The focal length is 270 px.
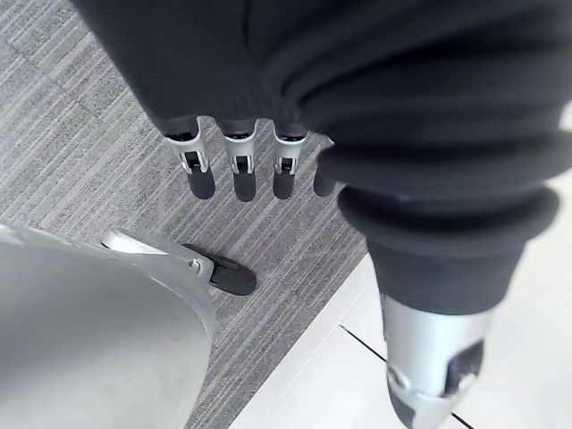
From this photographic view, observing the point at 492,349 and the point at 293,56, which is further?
the point at 492,349

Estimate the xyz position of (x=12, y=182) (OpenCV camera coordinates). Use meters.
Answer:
(-0.496, -0.070, 0.468)

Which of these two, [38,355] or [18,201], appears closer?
[38,355]

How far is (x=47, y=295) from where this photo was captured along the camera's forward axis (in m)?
0.10

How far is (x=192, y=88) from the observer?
3.29 inches

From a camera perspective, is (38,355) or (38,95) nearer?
(38,355)

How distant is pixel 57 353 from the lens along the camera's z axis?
0.09m

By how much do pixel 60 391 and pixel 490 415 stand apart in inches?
13.82

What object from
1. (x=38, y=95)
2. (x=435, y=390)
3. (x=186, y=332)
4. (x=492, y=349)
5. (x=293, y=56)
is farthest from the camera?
(x=38, y=95)

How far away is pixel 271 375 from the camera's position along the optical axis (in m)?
0.62

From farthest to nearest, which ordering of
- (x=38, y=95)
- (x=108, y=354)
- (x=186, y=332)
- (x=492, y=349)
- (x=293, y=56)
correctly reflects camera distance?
1. (x=38, y=95)
2. (x=492, y=349)
3. (x=186, y=332)
4. (x=108, y=354)
5. (x=293, y=56)

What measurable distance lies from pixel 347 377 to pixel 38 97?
2.357 ft

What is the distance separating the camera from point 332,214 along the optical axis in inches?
24.53

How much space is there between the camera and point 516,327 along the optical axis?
0.30 meters

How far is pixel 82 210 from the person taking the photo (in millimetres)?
500

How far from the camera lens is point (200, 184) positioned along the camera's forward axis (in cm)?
18.0

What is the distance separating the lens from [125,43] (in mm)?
67

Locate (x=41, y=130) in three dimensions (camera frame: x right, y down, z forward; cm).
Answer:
(-44.8, -16.2, 47.3)

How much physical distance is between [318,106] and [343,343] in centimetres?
52.2

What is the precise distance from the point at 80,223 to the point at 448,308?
2.010ft

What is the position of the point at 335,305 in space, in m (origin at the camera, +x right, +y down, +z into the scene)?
(0.095, 0.189, 0.618)

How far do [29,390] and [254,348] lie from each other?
0.57 metres

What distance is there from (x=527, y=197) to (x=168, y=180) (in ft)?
1.82
